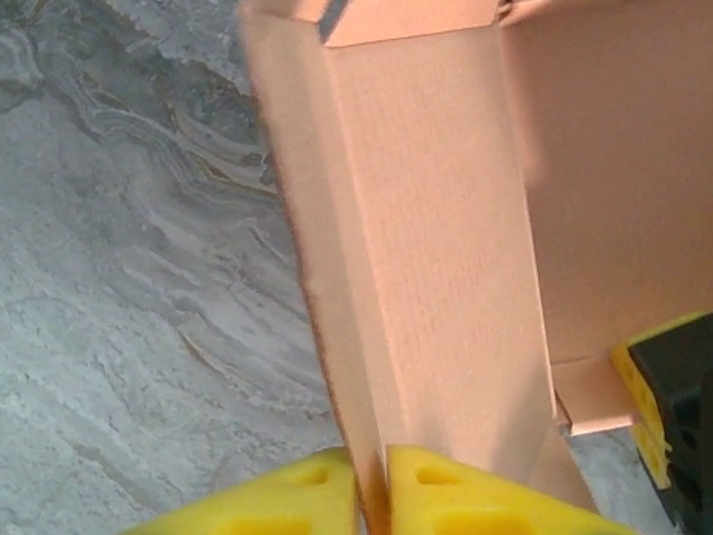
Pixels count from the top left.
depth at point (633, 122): 22.6 centimeters
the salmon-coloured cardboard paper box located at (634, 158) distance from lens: 23.0 centimeters
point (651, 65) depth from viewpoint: 21.8 centimeters
